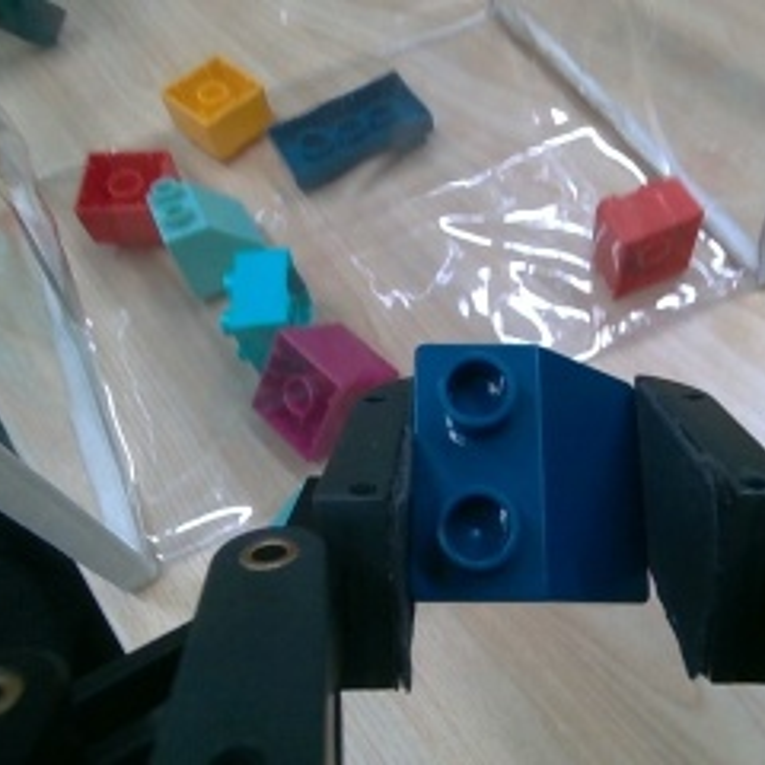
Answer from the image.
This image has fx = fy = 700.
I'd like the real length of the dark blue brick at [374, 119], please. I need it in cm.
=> 6.3 cm
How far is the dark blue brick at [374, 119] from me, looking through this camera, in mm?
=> 297 mm
